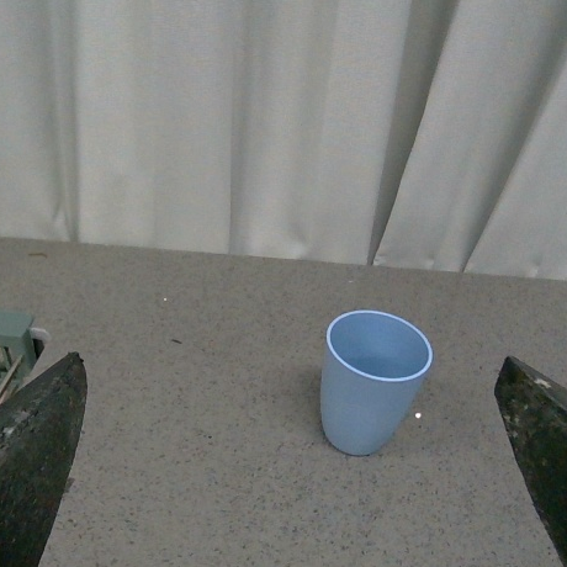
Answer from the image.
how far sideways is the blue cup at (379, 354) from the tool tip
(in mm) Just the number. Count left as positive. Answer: -107
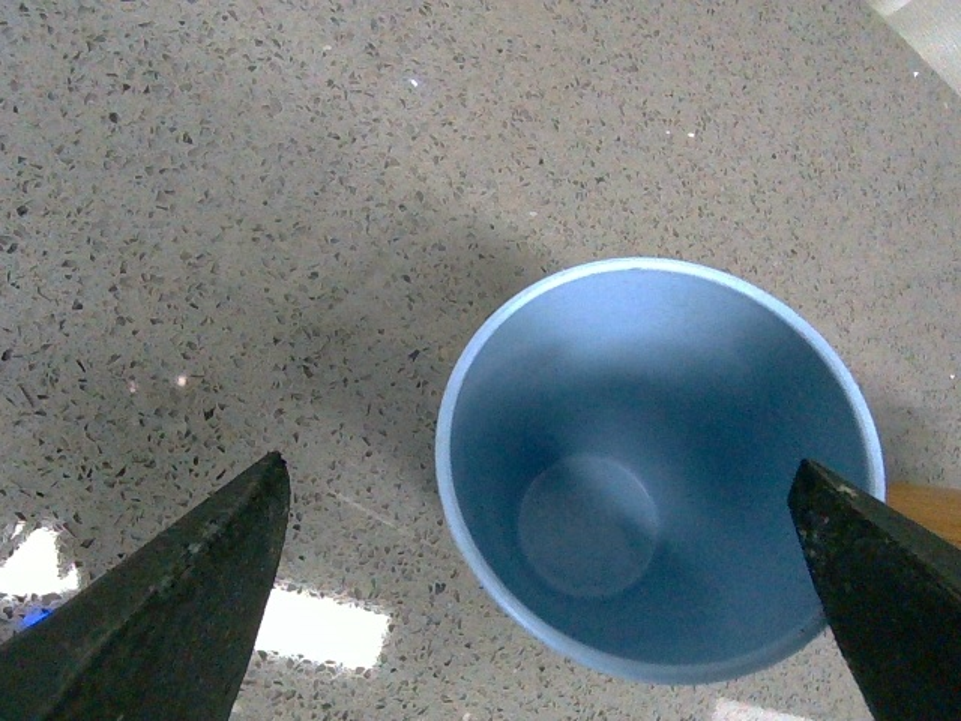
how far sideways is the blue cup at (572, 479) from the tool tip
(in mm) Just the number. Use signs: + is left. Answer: -19
